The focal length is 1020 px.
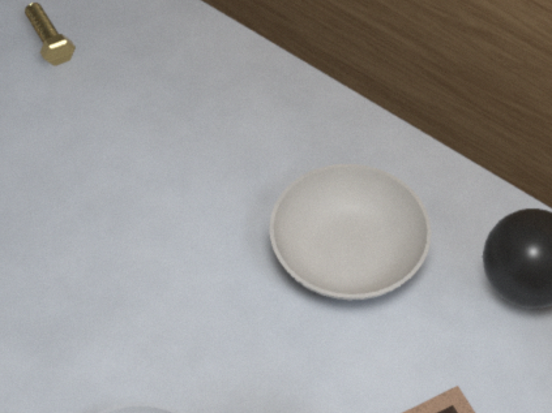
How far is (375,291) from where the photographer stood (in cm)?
74.3

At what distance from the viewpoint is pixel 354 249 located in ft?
2.552

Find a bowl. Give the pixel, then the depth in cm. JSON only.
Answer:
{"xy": [350, 231], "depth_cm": 78.8}

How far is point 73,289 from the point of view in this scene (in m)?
0.764

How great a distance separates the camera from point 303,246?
2.552 feet

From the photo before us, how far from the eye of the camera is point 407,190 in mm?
775

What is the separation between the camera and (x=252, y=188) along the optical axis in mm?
817

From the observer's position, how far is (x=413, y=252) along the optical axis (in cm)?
76.1

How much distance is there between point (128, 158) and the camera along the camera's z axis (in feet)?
2.739

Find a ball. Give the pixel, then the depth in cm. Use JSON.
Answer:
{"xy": [533, 258], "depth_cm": 69.8}

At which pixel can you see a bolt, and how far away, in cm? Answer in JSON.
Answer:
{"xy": [50, 37], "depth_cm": 88.6}
